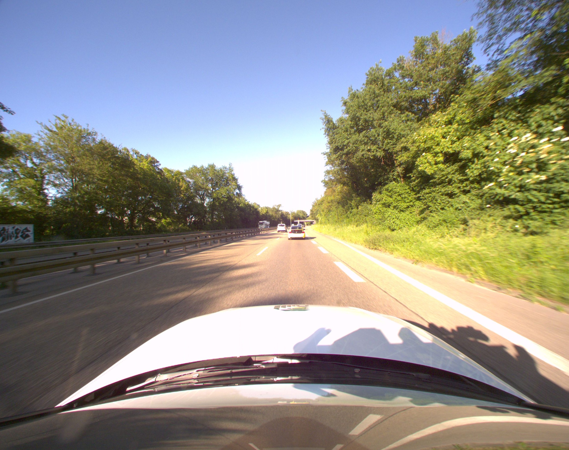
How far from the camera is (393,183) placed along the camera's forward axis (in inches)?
830

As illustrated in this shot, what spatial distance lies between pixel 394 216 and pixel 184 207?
40327 mm

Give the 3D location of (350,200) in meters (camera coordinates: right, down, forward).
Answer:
(9.86, -3.73, 33.89)

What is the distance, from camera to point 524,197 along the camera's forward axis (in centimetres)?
809

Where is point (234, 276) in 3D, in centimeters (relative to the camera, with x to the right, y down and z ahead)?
(-161, 155, 634)

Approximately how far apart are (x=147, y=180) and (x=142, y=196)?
342 centimetres

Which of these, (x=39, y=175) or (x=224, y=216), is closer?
(x=39, y=175)

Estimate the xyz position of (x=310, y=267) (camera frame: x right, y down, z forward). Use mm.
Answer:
(767, 1533, 7540)

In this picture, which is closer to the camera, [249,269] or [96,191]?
[249,269]

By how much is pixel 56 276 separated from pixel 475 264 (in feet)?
43.9

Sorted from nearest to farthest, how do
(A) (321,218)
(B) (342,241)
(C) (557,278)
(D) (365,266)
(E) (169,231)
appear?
(C) (557,278) < (D) (365,266) < (B) (342,241) < (E) (169,231) < (A) (321,218)

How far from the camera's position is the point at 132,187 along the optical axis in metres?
29.1

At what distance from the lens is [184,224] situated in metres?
45.8

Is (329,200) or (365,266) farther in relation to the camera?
(329,200)

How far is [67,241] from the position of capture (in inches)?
758

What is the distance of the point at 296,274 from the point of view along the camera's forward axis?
21.6 feet

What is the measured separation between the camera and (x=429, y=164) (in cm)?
1281

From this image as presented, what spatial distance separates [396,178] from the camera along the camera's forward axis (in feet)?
70.2

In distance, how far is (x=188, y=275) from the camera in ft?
21.6

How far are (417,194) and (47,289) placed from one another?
20.9m

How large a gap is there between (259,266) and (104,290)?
4363mm

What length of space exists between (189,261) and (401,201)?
55.1 ft

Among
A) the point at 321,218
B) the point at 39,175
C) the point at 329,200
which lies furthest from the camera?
the point at 321,218
